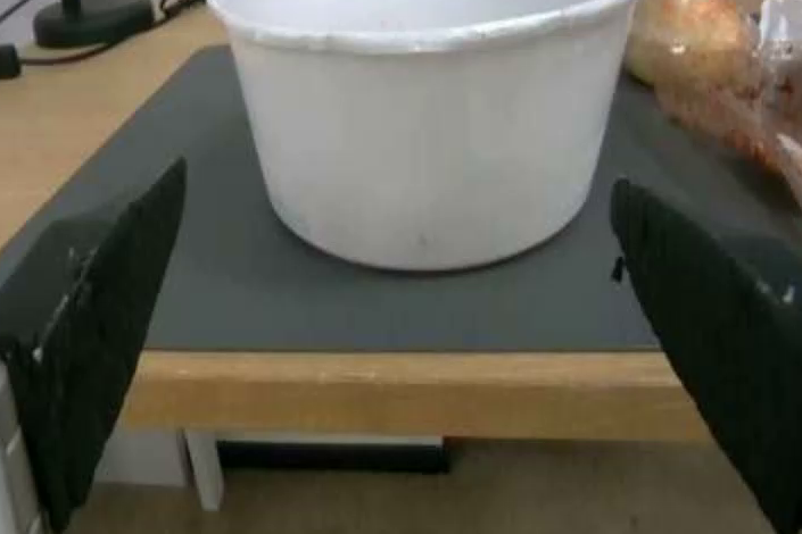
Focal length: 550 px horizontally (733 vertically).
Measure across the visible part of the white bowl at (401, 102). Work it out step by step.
Physical size ≈ 17.2 cm
Opposite edges: (248, 113), (613, 89)
Apparent size = √((613 − 248)² + (113 − 89)²) = 366 px
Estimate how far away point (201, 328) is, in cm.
25.0
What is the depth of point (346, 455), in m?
1.15
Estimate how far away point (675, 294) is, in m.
0.10
